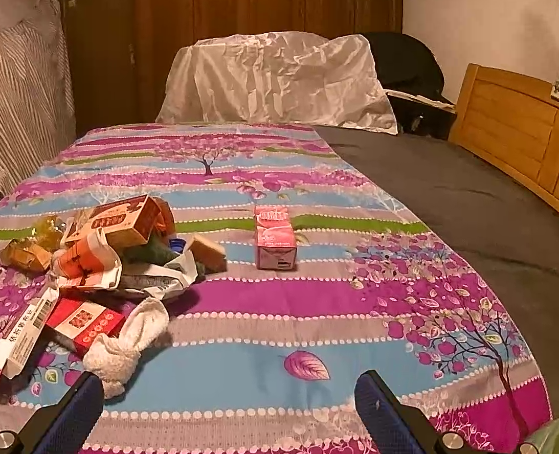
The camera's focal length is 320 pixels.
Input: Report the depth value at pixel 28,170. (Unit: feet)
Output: 4.2 feet
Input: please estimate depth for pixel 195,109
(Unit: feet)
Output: 5.2 feet
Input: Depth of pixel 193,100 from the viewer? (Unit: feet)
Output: 5.1 feet
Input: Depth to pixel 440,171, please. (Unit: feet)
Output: 3.5 feet
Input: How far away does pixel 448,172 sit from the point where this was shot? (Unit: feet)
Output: 3.5 feet
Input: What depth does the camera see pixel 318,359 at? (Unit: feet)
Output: 1.0 feet
